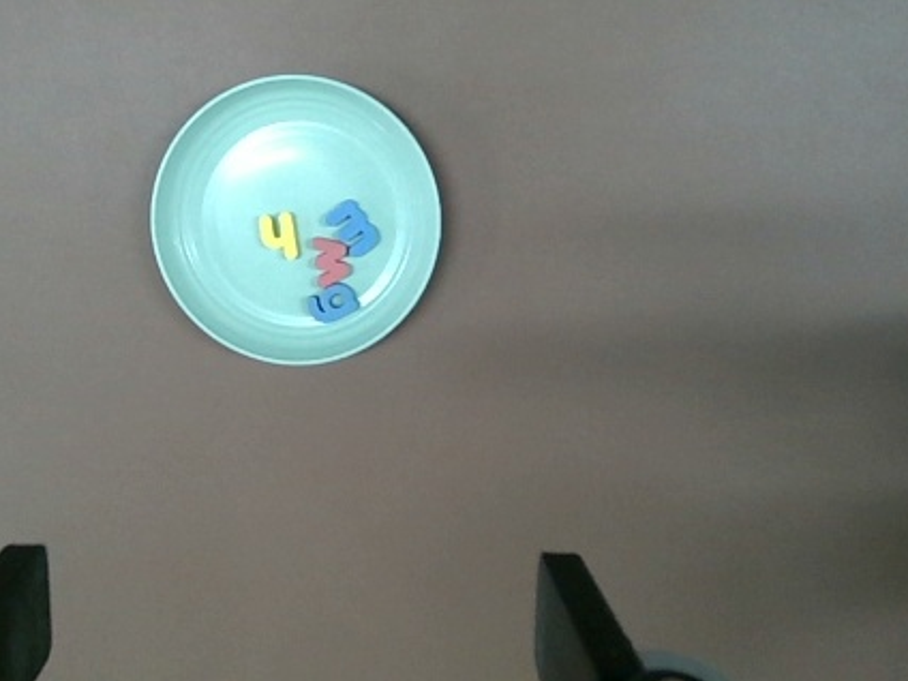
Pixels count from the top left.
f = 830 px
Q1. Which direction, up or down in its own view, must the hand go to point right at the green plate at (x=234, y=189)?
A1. Up

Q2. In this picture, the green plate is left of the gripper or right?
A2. Left

